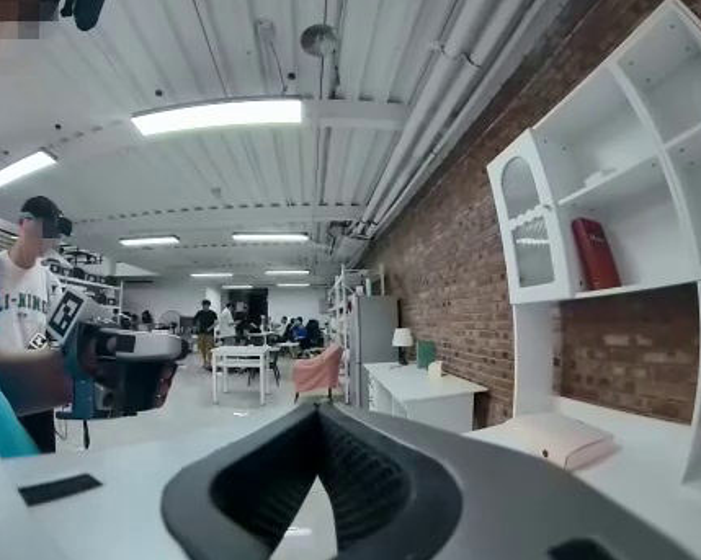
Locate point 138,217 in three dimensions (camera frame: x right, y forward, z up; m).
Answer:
(-3.434, 3.134, 1.068)

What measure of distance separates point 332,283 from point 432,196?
105.12 inches

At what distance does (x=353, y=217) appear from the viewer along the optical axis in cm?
364.4

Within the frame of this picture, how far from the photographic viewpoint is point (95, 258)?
3.48 meters

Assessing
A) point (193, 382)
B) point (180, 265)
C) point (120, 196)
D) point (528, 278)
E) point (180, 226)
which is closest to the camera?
point (528, 278)

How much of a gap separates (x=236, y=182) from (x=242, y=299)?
2279 mm

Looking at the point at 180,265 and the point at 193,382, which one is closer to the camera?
the point at 193,382

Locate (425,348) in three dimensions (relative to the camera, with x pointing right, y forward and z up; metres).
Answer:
(0.699, 2.215, -0.624)

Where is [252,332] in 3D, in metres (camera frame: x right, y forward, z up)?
(-1.664, 3.947, -0.897)

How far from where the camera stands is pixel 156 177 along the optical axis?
7.607ft

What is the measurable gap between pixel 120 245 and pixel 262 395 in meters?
3.92

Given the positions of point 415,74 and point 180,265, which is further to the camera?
point 180,265

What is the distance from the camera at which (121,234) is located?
123.37 inches

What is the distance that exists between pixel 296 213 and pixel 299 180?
0.72 metres

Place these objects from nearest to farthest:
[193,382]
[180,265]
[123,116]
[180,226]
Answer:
[123,116] → [180,226] → [193,382] → [180,265]

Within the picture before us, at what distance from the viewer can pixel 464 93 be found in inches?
52.31

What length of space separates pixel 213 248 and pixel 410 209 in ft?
11.10

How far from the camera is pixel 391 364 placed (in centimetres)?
244.6

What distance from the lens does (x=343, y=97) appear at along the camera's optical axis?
5.614ft

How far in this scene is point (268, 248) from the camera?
4.22 metres

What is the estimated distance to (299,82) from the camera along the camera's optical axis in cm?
151.8

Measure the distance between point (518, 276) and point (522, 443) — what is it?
2.053ft

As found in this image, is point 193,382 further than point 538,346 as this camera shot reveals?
Yes
